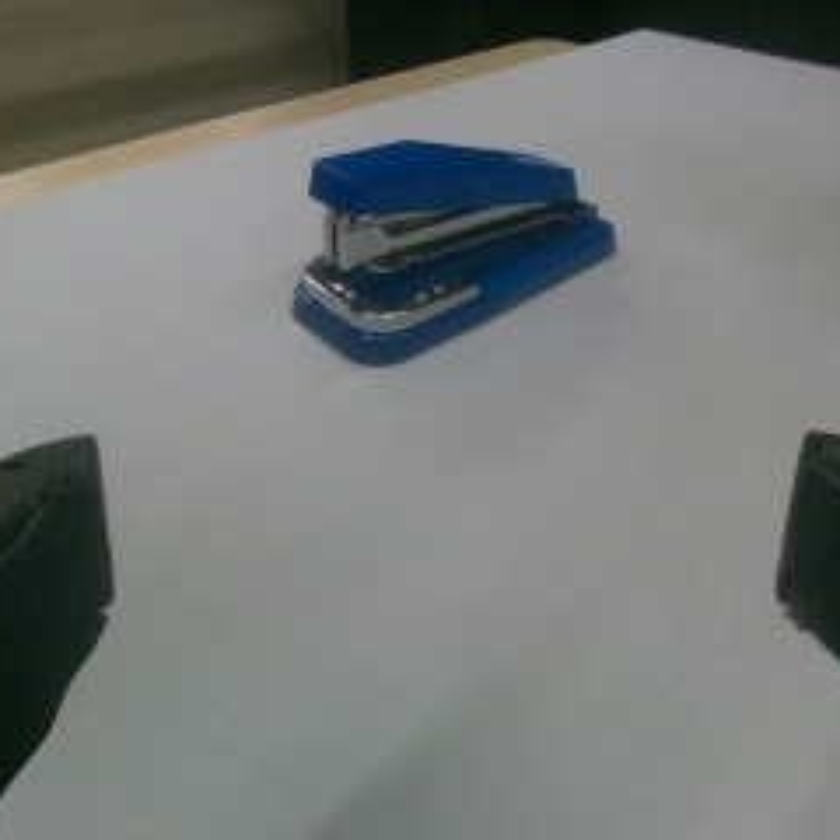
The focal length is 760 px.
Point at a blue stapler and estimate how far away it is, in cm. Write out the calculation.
Position in the image: (460, 225)
Edge pixels: (295, 293), (552, 164)
Size in pixels = √((552 - 295)² + (293 - 164)²) = 288 px
Physical size ≈ 10.8 cm
Distance = focal length · physical size / size in pixels = 760 · 10.8 / 288 = 28.5 cm
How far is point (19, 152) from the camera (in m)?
1.38
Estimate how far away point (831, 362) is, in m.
0.26
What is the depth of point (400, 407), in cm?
24.0
